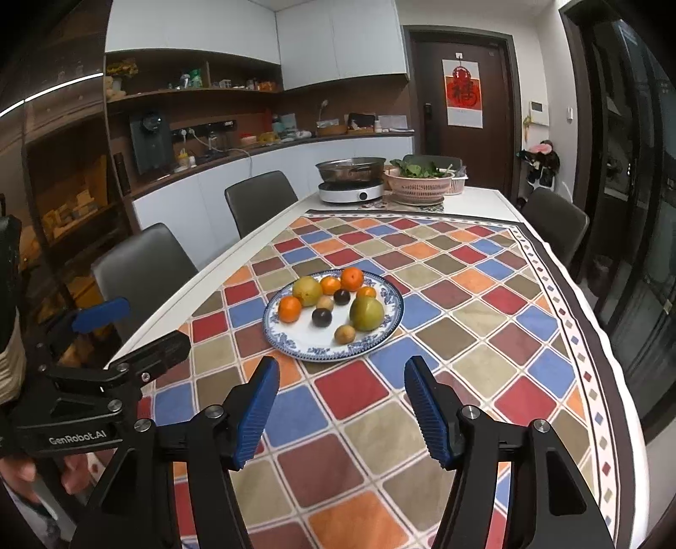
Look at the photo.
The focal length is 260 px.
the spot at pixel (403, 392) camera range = 28 cm
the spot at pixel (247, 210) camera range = 95 cm
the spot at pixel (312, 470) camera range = 21 cm
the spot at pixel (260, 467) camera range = 21 cm
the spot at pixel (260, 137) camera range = 182 cm
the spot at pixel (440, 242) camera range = 58 cm
